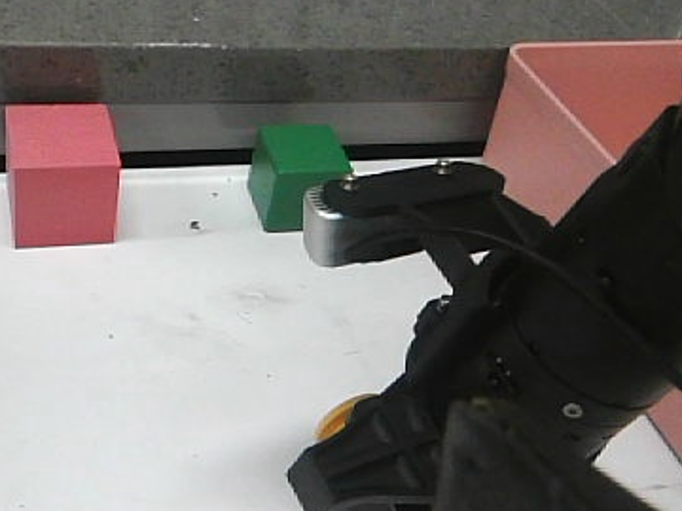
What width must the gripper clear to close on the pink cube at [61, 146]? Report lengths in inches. I'd estimate 2.3 in.
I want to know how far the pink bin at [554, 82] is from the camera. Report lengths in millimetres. It's roughly 612 mm from the lens.
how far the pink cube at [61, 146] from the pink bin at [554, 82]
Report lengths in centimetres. approx 32.6 cm
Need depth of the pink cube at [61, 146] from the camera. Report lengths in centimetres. Depth: 52.1 cm.
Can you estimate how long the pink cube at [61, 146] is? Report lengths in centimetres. 8.2 cm.
